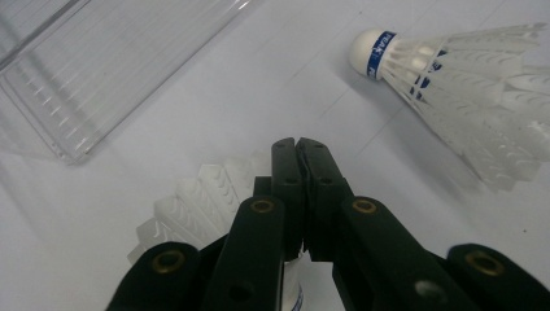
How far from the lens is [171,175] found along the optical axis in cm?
17.0

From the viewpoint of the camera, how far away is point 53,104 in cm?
18.7

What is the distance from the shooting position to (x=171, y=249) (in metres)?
0.060

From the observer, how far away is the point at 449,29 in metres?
0.174

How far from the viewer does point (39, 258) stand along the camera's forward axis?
0.167m

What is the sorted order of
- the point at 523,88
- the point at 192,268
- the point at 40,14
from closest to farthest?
the point at 192,268
the point at 523,88
the point at 40,14

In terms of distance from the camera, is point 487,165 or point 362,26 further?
point 362,26

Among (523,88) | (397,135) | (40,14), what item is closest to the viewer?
(523,88)

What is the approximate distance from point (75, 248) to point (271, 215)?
158 millimetres

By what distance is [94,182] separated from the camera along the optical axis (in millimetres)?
174

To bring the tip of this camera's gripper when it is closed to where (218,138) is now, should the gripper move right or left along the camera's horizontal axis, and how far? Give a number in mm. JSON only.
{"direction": "left", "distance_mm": 43}

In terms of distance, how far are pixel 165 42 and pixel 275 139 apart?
10.2 cm

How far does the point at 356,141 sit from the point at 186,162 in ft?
0.335

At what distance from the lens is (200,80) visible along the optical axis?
0.596ft

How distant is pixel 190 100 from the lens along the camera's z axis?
0.588 feet

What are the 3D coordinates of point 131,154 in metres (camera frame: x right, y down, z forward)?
(-0.089, 0.000, 0.175)

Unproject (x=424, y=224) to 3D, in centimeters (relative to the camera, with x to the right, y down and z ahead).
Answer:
(8.1, 3.8, 15.2)

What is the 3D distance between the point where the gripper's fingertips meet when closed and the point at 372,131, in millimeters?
74

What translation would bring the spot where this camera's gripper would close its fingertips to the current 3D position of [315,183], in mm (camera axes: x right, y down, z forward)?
(3, 2, -31)

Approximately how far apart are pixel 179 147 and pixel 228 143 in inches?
1.22

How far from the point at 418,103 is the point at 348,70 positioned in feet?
0.163

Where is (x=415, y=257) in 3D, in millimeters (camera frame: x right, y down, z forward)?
(28, 20, 55)

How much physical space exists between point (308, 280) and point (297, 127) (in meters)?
0.086

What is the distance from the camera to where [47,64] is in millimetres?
194

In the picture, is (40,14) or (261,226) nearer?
(261,226)

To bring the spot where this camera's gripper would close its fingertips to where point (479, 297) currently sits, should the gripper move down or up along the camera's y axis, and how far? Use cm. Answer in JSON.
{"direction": "down", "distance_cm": 1.9}

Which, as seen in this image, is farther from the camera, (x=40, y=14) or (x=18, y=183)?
(x=40, y=14)
